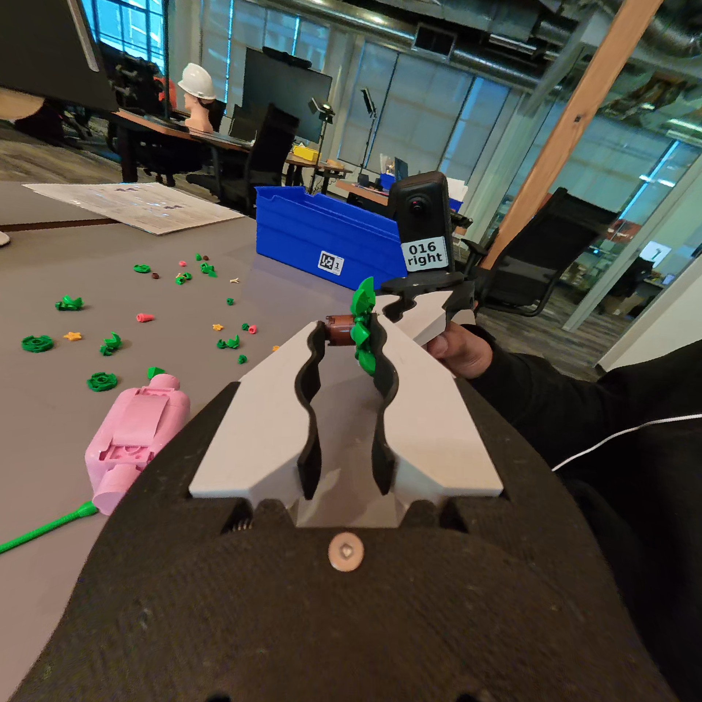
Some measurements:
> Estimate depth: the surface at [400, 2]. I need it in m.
3.79
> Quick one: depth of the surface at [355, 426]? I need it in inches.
10
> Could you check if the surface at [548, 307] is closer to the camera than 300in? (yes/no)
yes
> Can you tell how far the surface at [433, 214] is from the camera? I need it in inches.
10
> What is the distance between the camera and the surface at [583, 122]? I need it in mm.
2034
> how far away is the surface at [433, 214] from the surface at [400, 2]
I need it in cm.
566
